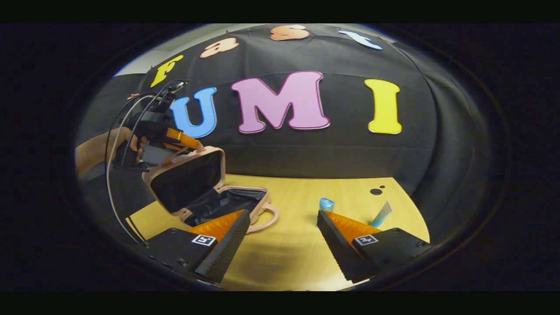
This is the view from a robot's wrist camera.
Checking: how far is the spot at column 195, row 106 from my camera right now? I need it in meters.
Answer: About 0.540 meters from the camera.
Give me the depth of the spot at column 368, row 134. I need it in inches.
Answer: I'd say 19.2 inches.
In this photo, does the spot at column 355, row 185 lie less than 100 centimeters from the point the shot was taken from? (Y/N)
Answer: Y.
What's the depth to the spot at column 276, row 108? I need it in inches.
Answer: Roughly 20.0 inches.
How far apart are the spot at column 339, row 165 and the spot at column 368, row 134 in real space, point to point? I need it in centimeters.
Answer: Around 20.5 centimeters.
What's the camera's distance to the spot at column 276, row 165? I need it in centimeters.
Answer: The camera is 64.9 centimeters from the spot at column 276, row 165.
